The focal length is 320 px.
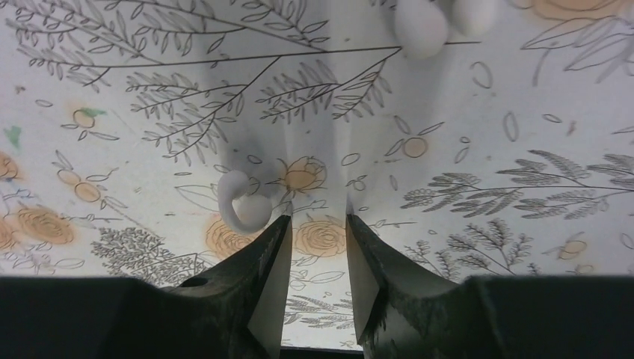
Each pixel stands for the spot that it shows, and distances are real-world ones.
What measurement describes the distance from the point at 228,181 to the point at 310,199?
3.7 cm

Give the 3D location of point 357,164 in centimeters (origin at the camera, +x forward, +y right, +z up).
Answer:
(13.3, 1.5, 0.7)

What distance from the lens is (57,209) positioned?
16.1 cm

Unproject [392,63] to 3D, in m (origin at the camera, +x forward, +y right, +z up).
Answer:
(0.107, 0.024, 0.040)

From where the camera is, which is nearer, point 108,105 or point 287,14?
point 287,14

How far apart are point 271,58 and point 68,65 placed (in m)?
0.074

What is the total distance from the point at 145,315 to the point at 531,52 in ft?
0.405

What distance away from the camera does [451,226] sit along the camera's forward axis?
0.150m

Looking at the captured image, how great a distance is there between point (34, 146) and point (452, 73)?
172mm

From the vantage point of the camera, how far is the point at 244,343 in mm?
65

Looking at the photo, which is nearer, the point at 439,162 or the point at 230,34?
the point at 230,34

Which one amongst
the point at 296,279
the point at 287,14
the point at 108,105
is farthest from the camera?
the point at 296,279

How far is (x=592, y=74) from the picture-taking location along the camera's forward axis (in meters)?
0.105

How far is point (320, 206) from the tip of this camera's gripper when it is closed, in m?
0.008

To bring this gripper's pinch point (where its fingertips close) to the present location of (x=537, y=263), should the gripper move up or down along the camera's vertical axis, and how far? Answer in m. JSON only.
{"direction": "down", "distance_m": 0.022}

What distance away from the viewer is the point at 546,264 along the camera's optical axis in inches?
6.37

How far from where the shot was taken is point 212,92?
11.8 centimetres

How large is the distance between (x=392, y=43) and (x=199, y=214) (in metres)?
0.114

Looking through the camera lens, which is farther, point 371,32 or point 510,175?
point 510,175

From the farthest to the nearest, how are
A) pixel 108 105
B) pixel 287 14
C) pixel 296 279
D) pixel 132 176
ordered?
pixel 296 279 → pixel 132 176 → pixel 108 105 → pixel 287 14

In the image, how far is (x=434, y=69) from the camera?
0.108 meters

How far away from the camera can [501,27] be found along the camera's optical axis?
0.098 metres

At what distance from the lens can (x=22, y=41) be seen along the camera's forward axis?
0.364 ft

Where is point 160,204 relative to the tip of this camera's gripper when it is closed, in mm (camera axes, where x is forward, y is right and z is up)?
(5, -76, 8)

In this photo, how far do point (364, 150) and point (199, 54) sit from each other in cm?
6.9

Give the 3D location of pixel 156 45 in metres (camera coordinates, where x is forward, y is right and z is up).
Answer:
(0.109, -0.055, 0.047)

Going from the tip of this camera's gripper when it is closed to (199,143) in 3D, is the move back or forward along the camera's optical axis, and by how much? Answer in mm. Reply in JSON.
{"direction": "back", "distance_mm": 18}
